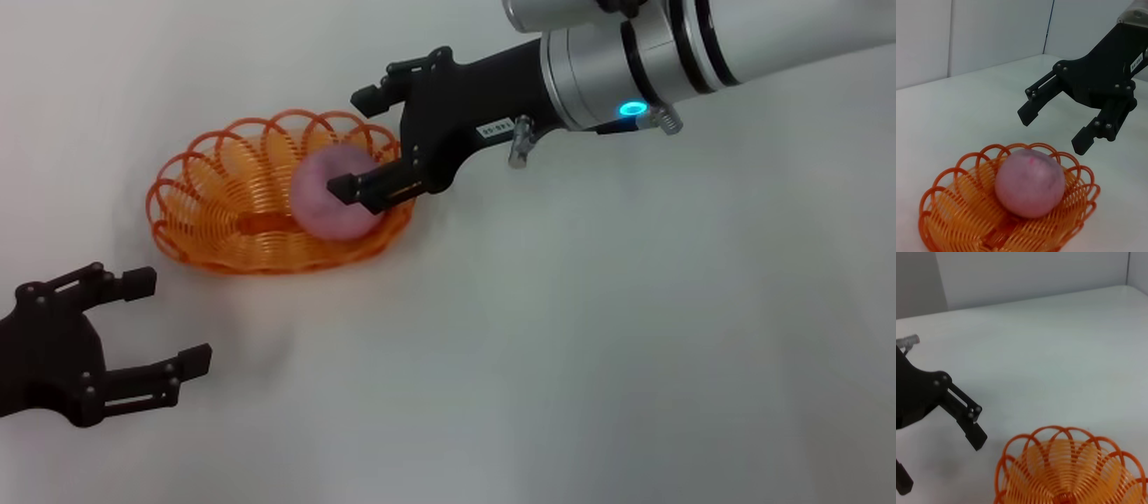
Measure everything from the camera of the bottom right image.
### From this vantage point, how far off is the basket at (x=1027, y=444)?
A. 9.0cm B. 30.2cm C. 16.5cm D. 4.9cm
B

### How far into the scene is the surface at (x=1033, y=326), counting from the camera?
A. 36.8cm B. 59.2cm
B

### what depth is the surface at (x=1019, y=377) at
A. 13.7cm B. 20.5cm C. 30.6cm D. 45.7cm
D

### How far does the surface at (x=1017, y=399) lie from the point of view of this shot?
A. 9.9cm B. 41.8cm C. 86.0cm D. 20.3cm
B

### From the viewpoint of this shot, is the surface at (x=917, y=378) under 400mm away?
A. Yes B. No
A

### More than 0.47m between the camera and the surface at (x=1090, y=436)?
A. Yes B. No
B

